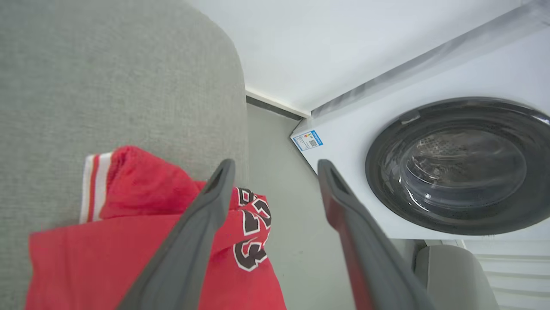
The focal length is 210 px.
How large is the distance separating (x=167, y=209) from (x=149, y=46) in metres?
0.178

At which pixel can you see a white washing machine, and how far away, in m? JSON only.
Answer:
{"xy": [352, 128], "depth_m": 0.603}

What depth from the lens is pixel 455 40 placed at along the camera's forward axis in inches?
17.82

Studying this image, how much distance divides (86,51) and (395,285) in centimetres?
26.6

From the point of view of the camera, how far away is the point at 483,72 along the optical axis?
0.391 metres

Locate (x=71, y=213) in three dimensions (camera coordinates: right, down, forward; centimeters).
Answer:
(-14.4, 4.4, 14.4)

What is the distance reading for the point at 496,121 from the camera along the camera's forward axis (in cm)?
42.4

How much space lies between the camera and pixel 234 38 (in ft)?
1.609

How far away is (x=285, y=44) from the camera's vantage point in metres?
0.506

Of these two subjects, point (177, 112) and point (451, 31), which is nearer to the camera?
point (177, 112)

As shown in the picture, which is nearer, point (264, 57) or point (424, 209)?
point (264, 57)

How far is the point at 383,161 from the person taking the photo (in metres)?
0.605

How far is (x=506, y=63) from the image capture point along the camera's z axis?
36.5 cm

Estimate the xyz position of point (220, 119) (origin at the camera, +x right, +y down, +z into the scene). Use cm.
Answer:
(-6.7, -4.2, 26.7)

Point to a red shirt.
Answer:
(107, 253)

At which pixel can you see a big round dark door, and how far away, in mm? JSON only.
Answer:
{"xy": [456, 168], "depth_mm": 564}

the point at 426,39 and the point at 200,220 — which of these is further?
the point at 426,39

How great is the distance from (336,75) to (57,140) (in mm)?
586

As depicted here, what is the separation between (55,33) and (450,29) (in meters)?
0.663

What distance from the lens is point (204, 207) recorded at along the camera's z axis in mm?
77
